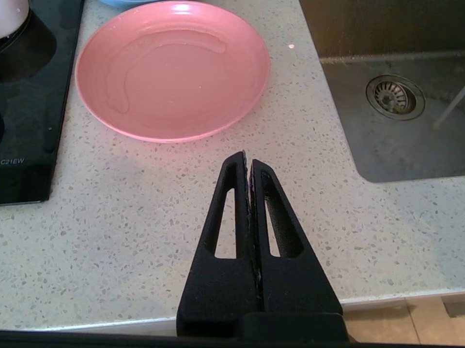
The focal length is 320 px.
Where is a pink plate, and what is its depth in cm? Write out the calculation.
Location: (173, 64)
Edges: (75, 71), (269, 71)
Size in the image = 269 - 75 = 194 px
Actual size: about 20.5 cm
Distance = focal length * actual size / size in the image = 320 * 20.5 / 194 = 33.8 cm
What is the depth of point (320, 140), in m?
0.321
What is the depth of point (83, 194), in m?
0.292
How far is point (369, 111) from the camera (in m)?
0.623
